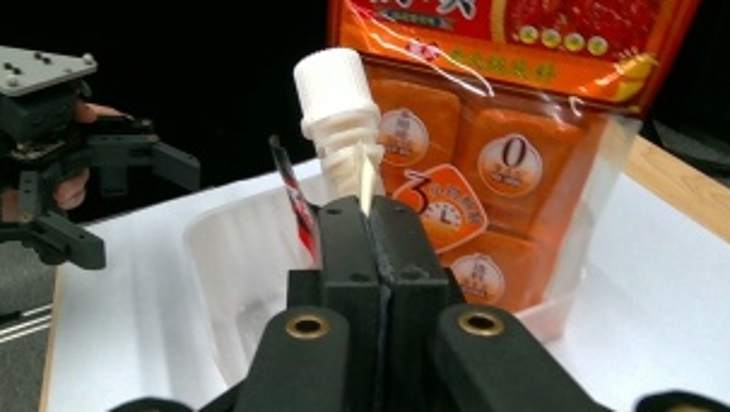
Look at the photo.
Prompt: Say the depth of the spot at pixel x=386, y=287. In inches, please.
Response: 3.2

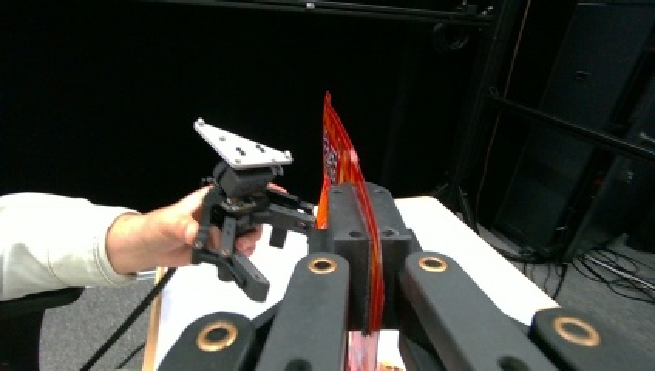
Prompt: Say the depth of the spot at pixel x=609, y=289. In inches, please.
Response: 61.1

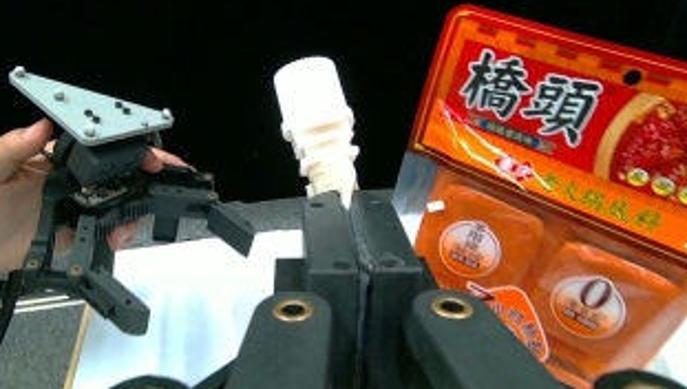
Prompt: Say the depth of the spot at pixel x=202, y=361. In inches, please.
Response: 14.6

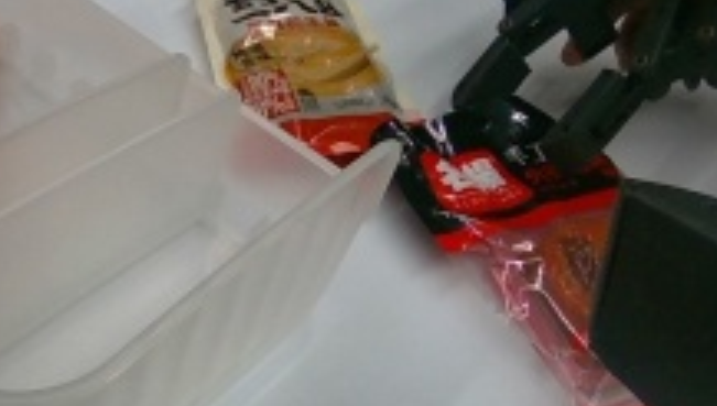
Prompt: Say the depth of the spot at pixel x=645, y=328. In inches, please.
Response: 3.6

